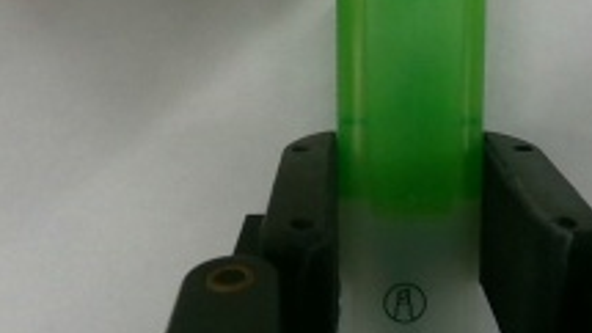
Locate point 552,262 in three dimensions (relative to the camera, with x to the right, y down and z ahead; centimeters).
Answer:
(3.2, 1.2, 7.1)

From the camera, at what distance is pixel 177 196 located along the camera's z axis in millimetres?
125

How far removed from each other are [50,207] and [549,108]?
0.10m

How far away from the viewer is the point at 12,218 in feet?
0.43

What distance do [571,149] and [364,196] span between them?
5.0 cm

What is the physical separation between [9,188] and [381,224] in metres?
0.08

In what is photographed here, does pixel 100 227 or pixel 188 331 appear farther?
pixel 100 227

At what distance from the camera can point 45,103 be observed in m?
0.12

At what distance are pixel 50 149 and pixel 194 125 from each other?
30 millimetres

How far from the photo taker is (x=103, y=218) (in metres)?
0.13

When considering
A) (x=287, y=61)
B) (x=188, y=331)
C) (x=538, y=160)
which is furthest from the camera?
(x=287, y=61)

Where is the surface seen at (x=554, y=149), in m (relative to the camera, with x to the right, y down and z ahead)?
(0.051, -0.003, 0.114)

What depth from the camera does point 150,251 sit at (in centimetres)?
12.8

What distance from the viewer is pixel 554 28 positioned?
11.0 centimetres

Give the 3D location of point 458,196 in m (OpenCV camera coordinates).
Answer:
(0.025, 0.005, 0.090)

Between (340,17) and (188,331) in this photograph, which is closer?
(188,331)

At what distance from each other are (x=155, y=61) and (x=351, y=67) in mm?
49

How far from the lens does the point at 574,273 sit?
7.0 centimetres

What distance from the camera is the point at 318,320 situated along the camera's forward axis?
0.247 feet

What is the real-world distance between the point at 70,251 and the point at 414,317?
0.247 ft

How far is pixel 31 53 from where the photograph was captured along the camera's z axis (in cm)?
12.4

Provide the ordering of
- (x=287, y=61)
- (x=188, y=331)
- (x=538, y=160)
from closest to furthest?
1. (x=188, y=331)
2. (x=538, y=160)
3. (x=287, y=61)
